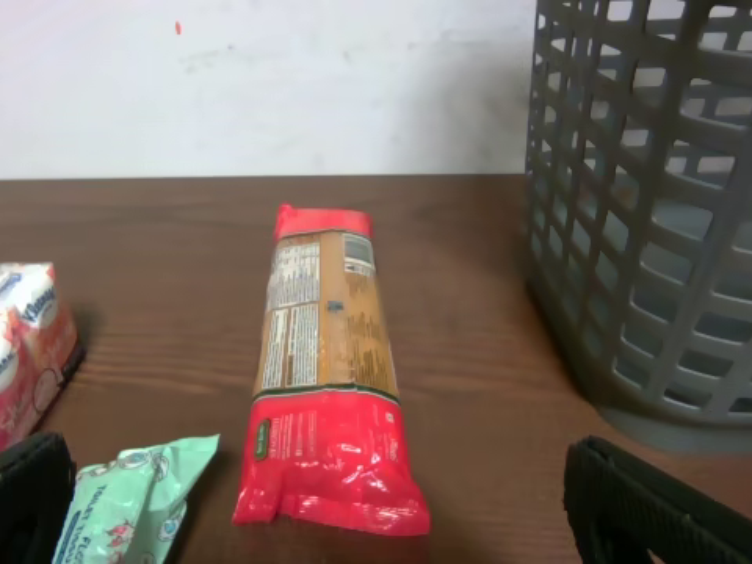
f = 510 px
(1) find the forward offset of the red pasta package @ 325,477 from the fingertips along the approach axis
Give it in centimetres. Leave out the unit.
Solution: 10.8
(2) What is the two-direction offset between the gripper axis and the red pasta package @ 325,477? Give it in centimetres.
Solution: right by 0.5; down by 12.0
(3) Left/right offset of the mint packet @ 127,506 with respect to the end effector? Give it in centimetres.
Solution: left by 7.9
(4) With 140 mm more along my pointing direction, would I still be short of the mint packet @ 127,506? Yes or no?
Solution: no
